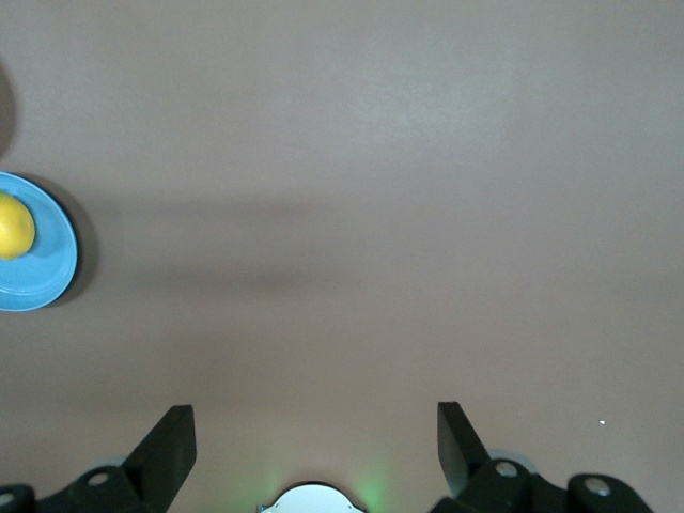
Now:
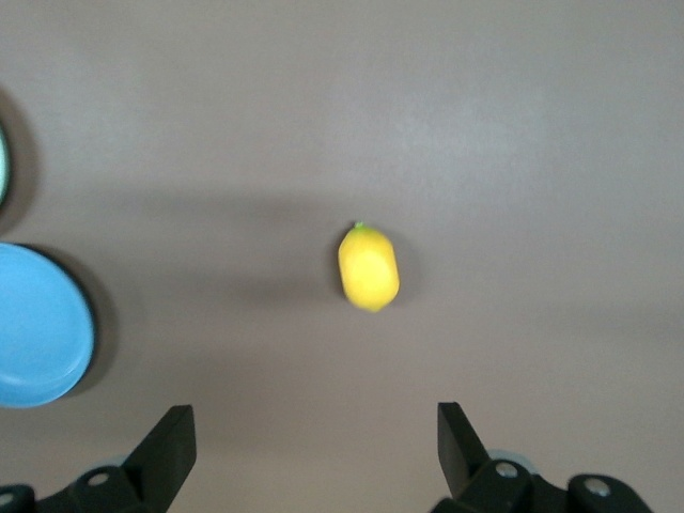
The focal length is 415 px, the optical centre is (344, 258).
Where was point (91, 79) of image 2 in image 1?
[56, 26]
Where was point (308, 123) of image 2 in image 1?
[243, 59]
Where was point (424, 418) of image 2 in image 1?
[356, 302]
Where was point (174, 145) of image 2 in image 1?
[133, 82]
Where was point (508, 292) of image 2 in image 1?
[414, 193]
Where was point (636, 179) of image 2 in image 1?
[508, 95]
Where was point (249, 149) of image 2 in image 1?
[197, 82]
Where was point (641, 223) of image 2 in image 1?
[514, 132]
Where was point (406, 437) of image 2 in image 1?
[343, 320]
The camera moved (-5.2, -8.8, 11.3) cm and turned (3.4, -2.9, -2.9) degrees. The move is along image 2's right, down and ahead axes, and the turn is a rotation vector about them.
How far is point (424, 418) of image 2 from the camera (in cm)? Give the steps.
Same point in image 1: (356, 302)
Lens distortion: small
Without the rotation = (356, 302) rotated by (-3.4, 2.9, 2.9) degrees = (374, 328)
Parallax in y = 328 - 418 = -90 px
Pixels from centre = 328 - 258 = 70 px
Depth = (focal length · move down - pixels from centre · move ahead) / parallax = (415 · (-8.8) - 70 · 11.3) / (-90) = (-3652 - 791) / (-90) = -4443 / (-90) = 49.4 cm
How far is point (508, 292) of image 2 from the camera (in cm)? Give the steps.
Same point in image 1: (414, 193)
Lens distortion: small
Without the rotation = (414, 193) rotated by (-3.4, 2.9, 2.9) degrees = (438, 222)
Parallax in x = 438 - 508 = -70 px
Pixels from centre = 438 - 344 = 94 px
Depth = (focal length · move right - pixels from centre · move ahead) / parallax = (415 · (-5.2) - 94 · 11.3) / (-70) = (-2158 - 1062.2) / (-70) = -3220.2 / (-70) = 46.0 cm
